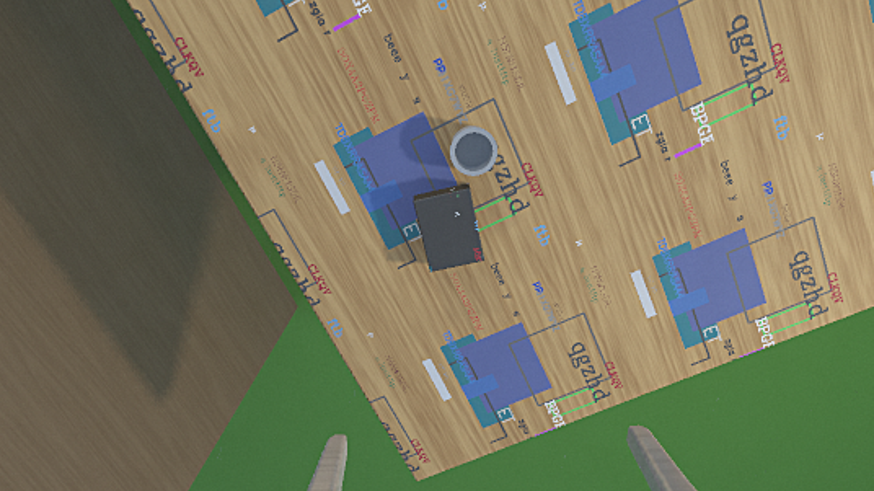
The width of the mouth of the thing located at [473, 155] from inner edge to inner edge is 26mm.
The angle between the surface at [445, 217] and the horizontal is 0 deg.
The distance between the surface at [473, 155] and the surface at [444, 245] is 67mm.
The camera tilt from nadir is 17 deg.
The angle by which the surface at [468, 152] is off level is 1 deg.
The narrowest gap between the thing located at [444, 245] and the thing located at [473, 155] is 9mm.
